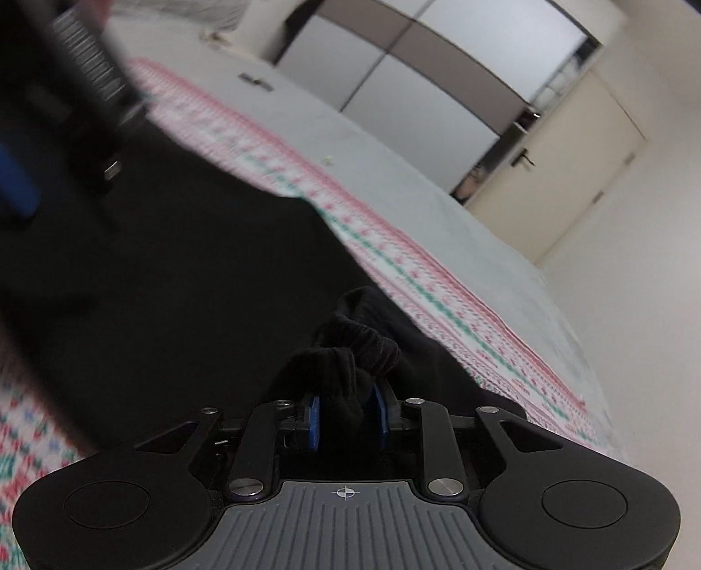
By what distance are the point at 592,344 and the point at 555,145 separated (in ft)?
4.278

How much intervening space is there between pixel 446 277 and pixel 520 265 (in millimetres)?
687

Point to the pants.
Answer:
(186, 262)

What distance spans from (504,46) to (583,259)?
4.549 ft

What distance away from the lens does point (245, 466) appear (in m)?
0.061

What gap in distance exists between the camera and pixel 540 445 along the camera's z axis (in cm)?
6.8

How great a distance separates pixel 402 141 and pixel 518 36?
0.966 meters

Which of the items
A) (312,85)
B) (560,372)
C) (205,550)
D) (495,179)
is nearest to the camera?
(205,550)

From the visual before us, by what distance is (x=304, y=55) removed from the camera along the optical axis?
5.669 feet

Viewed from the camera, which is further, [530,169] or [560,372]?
[530,169]

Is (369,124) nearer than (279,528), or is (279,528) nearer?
(279,528)

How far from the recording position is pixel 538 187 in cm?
202.0

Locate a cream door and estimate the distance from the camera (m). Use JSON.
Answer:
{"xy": [571, 172], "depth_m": 1.910}

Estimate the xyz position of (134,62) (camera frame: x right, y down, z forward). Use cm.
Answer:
(-38.1, -40.4, 43.3)

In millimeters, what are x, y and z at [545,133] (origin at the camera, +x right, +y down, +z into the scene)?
(1273, -1011, 1861)

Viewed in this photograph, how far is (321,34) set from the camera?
1.654m

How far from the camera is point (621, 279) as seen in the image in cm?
147.0

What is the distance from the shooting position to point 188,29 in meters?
0.966

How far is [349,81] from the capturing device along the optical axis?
1.736 meters
